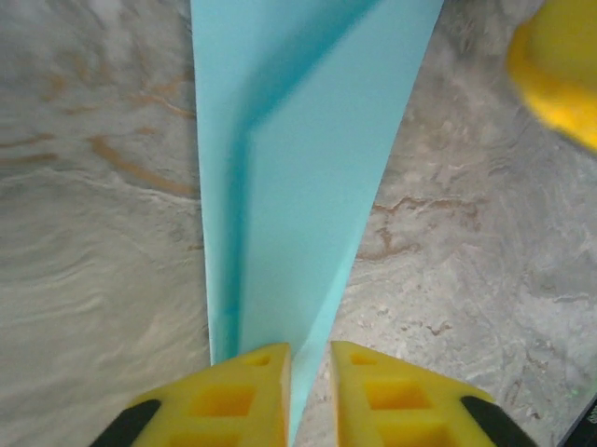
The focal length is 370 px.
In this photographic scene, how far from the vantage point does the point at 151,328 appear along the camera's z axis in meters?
0.082

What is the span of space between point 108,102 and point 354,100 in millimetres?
64

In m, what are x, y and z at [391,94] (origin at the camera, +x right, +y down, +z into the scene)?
(0.027, -0.040, 0.113)

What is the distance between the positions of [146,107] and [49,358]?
0.054 m

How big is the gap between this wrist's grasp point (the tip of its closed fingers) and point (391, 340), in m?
0.048

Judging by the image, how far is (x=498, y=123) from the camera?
0.151 meters

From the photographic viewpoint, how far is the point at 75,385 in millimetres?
74

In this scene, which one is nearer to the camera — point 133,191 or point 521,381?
point 133,191

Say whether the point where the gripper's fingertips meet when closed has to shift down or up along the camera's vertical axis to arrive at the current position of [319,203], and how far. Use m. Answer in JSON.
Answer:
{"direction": "up", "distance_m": 0.041}

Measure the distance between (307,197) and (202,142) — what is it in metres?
0.030

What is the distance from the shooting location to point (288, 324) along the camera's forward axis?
95 mm

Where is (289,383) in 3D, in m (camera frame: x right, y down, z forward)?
(-0.003, 0.037, 0.085)

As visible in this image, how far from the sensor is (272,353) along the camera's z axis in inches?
3.22

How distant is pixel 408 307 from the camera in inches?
5.24

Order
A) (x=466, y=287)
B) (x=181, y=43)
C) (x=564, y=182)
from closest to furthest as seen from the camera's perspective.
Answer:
(x=181, y=43) < (x=466, y=287) < (x=564, y=182)

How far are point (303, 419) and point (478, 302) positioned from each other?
0.095 metres

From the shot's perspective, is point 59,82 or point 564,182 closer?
point 59,82

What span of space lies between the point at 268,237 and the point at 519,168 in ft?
0.441

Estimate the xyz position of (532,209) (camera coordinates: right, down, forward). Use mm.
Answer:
(113, -7, 178)

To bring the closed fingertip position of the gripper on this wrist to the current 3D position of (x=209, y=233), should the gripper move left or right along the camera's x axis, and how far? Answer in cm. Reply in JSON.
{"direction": "left", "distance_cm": 2.3}

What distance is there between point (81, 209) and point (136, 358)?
0.114 ft

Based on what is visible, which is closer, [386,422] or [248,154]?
[386,422]

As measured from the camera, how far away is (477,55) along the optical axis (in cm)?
13.6

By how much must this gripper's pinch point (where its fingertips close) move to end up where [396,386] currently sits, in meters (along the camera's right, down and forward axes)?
(0.017, -0.004, -0.023)

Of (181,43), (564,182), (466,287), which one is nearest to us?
(181,43)

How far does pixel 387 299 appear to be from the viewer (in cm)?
12.6

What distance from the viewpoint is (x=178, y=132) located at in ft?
0.260
